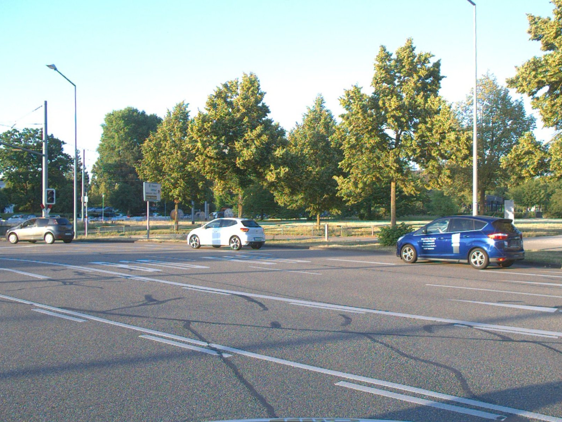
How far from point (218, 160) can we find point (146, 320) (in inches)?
964

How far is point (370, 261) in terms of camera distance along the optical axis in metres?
19.6

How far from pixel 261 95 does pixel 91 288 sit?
2318cm

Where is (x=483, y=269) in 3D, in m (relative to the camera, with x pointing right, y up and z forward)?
(6.05, -1.67, 16.97)

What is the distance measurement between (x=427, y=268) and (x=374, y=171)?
1146 cm

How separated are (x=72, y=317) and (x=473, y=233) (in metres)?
13.0

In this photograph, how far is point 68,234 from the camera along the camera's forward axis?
31.8 metres

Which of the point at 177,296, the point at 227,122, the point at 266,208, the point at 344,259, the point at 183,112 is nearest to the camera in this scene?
the point at 177,296

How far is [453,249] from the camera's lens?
18183 millimetres

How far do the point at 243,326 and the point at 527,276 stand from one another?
33.1 ft

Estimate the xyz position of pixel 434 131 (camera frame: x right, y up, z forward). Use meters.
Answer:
(6.75, 3.32, 24.92)

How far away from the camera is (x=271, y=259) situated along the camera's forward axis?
20.4 metres

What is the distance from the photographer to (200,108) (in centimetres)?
3120

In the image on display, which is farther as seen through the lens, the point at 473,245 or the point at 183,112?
the point at 183,112

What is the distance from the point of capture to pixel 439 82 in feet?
90.1

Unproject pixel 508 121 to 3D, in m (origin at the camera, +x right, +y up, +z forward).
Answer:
(12.48, 4.69, 31.00)

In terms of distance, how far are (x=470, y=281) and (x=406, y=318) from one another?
5727 mm

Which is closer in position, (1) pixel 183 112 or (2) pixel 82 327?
(2) pixel 82 327

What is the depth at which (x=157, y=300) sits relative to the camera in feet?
33.2

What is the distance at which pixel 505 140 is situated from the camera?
30.1 meters

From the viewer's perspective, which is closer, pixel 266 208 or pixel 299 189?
pixel 299 189

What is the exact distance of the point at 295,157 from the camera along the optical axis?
33332 millimetres

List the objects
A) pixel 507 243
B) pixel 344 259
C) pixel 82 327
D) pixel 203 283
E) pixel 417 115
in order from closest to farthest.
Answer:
pixel 82 327 < pixel 203 283 < pixel 507 243 < pixel 344 259 < pixel 417 115
